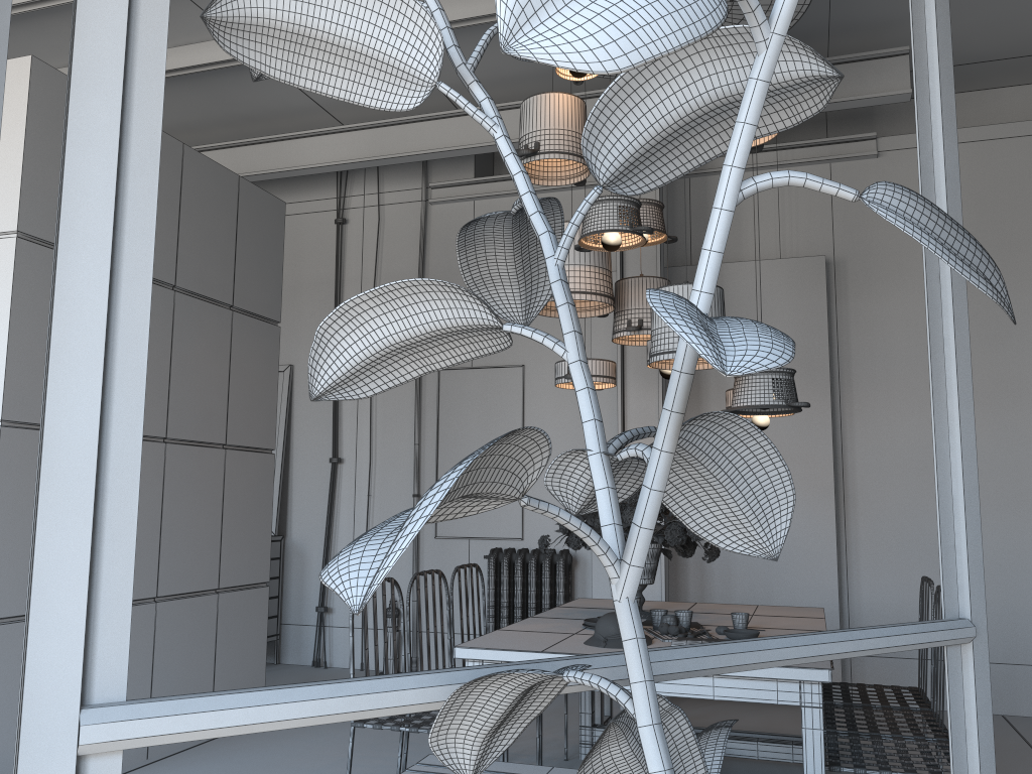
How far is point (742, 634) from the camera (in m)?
3.320
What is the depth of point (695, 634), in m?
3.406
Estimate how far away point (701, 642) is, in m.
3.061
